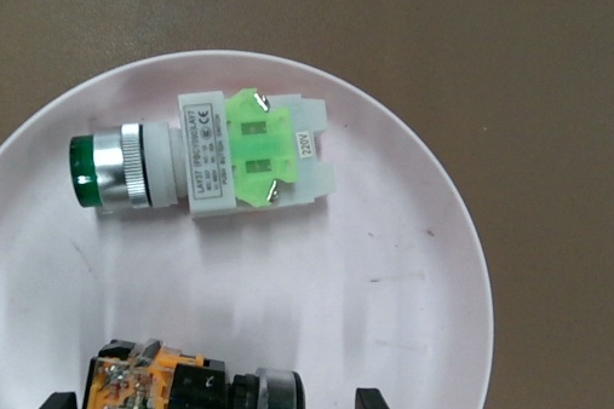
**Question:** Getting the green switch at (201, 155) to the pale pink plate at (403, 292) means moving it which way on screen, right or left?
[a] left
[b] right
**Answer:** b

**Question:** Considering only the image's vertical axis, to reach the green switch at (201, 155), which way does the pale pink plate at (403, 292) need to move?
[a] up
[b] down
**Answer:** a

